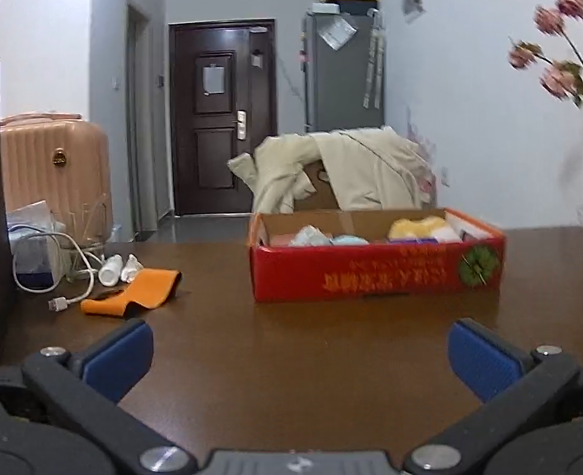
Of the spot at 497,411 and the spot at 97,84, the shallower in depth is the spot at 497,411.
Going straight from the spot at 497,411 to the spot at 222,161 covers 5.06 m.
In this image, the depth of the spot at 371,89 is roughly 3.19 m.
